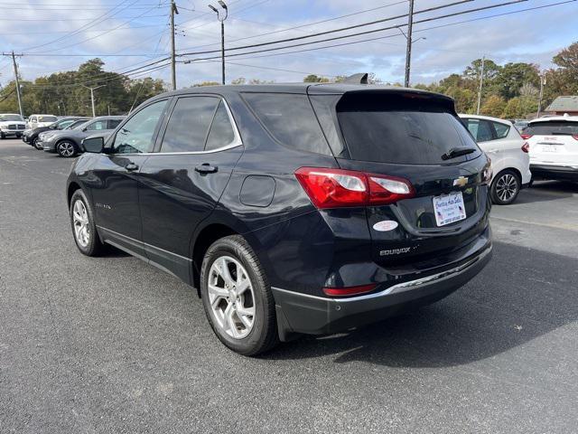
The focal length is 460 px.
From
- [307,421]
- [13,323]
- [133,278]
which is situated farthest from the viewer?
[133,278]

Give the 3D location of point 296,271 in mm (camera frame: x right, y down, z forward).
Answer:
(43, 306, 2578)

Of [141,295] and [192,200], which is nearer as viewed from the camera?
[192,200]

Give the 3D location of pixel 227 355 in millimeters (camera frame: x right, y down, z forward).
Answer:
(-413, 925, 3068)

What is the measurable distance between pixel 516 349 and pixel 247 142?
2316 mm

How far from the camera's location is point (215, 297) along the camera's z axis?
126 inches

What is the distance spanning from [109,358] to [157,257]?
0.97 m

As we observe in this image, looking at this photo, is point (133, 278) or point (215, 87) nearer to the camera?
point (215, 87)

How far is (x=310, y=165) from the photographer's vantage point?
8.47 feet

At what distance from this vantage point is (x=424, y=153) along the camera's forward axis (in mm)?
2877

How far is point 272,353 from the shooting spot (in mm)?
3084

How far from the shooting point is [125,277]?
4504 mm

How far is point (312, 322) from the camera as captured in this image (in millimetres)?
2600

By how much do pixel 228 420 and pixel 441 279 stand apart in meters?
1.47

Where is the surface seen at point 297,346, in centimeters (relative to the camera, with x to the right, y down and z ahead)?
(6, 90, 319)

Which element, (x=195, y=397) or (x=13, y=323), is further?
(x=13, y=323)

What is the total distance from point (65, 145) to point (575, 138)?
1743 centimetres

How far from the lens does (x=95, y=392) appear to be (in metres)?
2.64

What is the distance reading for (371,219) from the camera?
2486 mm

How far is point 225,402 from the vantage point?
2572 mm

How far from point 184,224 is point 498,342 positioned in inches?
94.3

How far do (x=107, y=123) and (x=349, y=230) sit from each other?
1811 cm

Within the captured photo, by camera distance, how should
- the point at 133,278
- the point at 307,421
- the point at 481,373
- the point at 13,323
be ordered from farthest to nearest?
the point at 133,278, the point at 13,323, the point at 481,373, the point at 307,421
